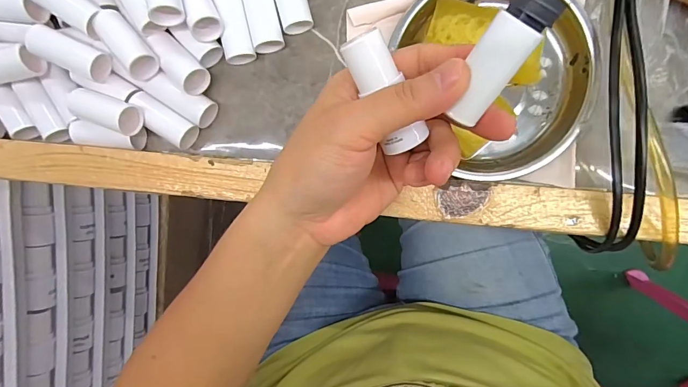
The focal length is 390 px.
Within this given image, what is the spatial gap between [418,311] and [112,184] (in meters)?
0.285

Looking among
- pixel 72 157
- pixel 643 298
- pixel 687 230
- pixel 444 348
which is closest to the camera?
pixel 687 230

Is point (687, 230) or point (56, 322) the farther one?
point (56, 322)

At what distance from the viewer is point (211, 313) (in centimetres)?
22.7

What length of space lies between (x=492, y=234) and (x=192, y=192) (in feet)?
0.900

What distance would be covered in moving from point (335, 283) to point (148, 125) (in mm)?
249

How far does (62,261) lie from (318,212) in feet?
0.972

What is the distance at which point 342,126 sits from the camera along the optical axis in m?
0.175

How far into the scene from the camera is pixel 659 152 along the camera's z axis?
0.719ft

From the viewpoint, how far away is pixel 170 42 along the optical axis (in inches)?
10.59

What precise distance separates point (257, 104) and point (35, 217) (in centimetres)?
22.3

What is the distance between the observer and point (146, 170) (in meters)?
0.272

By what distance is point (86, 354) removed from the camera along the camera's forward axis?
396mm

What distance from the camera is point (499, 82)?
0.558 ft

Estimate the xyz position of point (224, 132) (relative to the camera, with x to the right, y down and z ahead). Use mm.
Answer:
(-88, -45, 290)

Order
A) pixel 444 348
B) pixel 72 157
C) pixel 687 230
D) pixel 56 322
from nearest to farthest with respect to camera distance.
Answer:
1. pixel 687 230
2. pixel 72 157
3. pixel 444 348
4. pixel 56 322

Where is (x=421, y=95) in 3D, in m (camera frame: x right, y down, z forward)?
(0.034, -0.042, 0.169)

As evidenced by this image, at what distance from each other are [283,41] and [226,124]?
0.239 feet

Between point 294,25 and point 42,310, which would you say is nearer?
point 294,25

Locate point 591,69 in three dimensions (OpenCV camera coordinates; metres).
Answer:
(0.158, -0.079, 0.250)

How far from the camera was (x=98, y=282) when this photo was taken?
1.319 ft

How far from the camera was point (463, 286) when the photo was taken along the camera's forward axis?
38.1 centimetres

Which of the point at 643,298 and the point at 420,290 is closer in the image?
the point at 420,290
